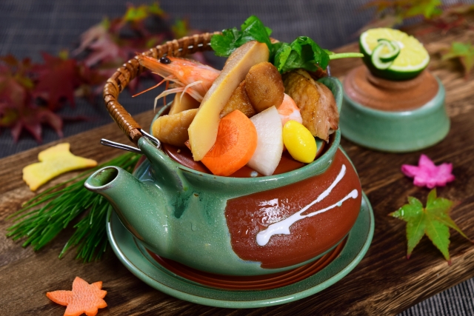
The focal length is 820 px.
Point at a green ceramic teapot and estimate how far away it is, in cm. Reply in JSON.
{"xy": [236, 210], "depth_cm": 38.8}
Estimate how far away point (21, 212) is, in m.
0.47
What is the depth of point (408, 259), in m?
0.44
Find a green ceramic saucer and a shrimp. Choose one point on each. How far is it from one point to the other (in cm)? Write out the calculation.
Green ceramic saucer: at (240, 297), depth ~ 39.5 cm
Shrimp: at (181, 75), depth ~ 40.5 cm
Difference across the image ~ 11.2 cm
Depth difference = 40.5 - 39.5 = 1.0 cm
Straight-line distance = sqrt(difference across the image**2 + depth difference**2) = sqrt(11.2**2 + 1.0**2) = 11.2 cm
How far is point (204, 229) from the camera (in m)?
0.39
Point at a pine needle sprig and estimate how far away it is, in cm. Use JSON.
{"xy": [66, 212], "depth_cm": 46.5}
